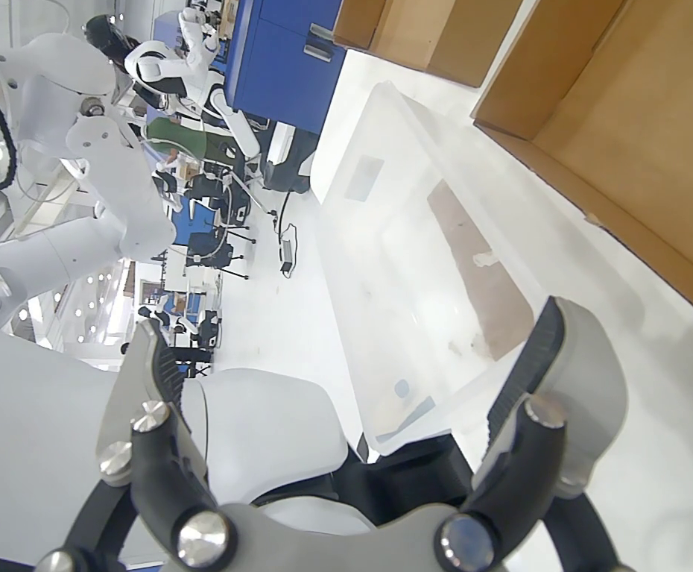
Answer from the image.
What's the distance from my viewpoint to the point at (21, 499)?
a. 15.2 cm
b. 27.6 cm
b
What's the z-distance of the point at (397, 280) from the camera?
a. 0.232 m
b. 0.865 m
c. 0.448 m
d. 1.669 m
c
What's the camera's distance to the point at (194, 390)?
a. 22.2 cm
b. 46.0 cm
b
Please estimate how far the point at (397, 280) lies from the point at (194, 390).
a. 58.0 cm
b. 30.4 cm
b
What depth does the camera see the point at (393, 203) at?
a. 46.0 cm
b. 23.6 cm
a
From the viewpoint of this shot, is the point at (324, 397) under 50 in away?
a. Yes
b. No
a
